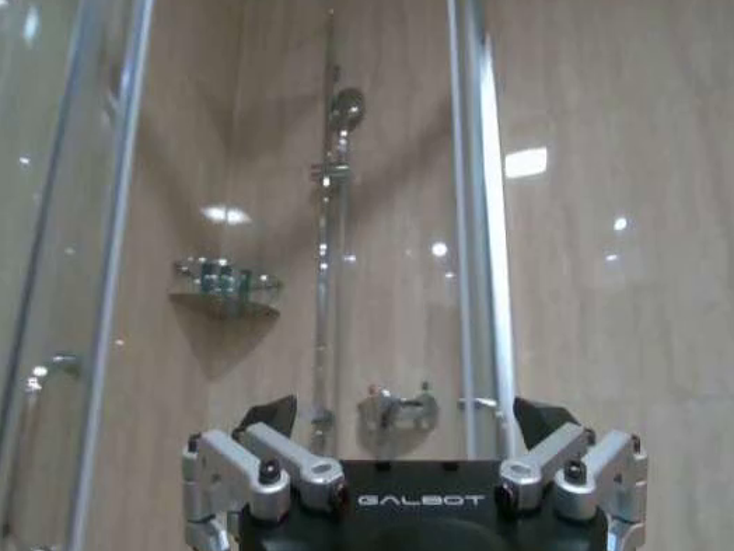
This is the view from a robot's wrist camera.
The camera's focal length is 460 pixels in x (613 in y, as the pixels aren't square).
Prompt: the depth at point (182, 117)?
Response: Approximately 53.4 inches

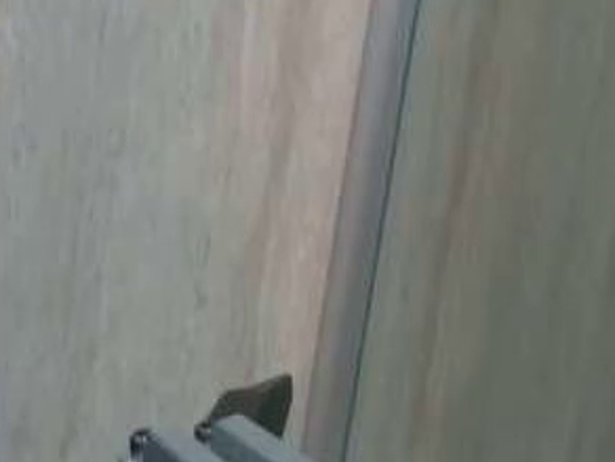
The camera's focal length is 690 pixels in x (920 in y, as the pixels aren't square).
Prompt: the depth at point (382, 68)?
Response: Approximately 27.5 inches

